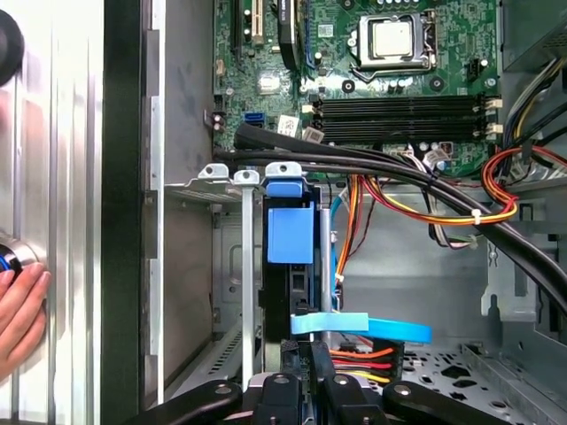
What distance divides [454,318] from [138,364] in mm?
265

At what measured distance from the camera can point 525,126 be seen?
28.6 centimetres

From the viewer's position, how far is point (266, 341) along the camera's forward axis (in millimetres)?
169

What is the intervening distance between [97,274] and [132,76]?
0.822 ft

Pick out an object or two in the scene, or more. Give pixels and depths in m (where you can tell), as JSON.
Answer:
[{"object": "disk", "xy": [290, 266], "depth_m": 0.170}, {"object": "blue data cable", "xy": [362, 327]}]

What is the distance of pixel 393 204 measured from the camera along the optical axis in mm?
235

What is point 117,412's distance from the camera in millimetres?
155

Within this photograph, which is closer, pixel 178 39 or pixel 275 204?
pixel 275 204

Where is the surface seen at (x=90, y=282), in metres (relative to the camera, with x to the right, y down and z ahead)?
(-0.192, 0.065, 0.346)

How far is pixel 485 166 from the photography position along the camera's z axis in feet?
0.879

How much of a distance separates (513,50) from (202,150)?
0.890ft

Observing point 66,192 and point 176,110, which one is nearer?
point 176,110

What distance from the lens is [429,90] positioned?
11.79 inches

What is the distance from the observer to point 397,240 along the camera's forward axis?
316mm

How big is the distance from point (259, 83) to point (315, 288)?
0.209m

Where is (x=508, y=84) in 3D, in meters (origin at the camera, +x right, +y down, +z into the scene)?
(0.196, -0.116, 0.302)

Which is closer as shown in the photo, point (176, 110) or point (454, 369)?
point (176, 110)

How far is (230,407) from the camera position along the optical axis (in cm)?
9.8
